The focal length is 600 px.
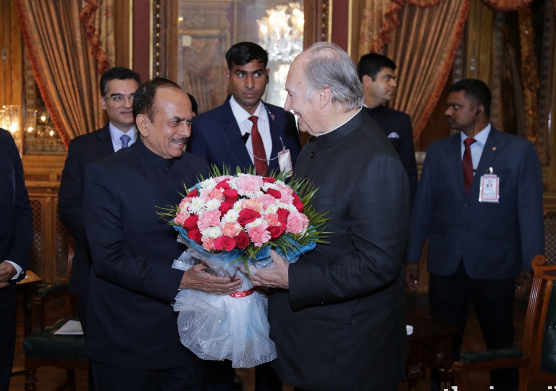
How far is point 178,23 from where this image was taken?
5761 millimetres

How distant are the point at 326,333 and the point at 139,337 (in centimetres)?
75

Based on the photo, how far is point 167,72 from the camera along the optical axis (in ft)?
18.8

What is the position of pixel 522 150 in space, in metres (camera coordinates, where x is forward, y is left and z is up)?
(3.51, -1.44, 0.27)

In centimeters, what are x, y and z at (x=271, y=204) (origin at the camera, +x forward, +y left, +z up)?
(193, 2, -3)

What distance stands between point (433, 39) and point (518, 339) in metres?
2.97

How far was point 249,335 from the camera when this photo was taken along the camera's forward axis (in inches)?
86.2

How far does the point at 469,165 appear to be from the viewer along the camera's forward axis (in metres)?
3.67

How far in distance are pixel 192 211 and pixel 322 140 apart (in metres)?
0.53

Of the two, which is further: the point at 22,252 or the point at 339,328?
the point at 22,252

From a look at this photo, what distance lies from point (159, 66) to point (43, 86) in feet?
3.77

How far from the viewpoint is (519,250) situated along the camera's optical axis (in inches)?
140

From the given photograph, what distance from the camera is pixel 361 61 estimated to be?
4.30 meters

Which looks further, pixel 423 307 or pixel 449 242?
pixel 423 307

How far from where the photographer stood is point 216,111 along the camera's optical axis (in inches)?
136

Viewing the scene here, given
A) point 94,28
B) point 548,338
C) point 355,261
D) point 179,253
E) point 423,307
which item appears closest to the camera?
point 355,261

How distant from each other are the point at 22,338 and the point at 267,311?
151 inches

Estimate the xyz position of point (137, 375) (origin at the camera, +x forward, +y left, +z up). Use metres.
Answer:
(2.28, 0.54, -0.69)

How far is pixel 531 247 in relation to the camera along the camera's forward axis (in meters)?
3.41

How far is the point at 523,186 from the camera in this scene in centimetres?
347

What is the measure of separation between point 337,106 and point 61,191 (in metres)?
1.89

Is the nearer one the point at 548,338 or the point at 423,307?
the point at 548,338

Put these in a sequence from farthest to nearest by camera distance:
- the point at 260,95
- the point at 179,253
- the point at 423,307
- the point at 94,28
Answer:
the point at 423,307, the point at 94,28, the point at 260,95, the point at 179,253
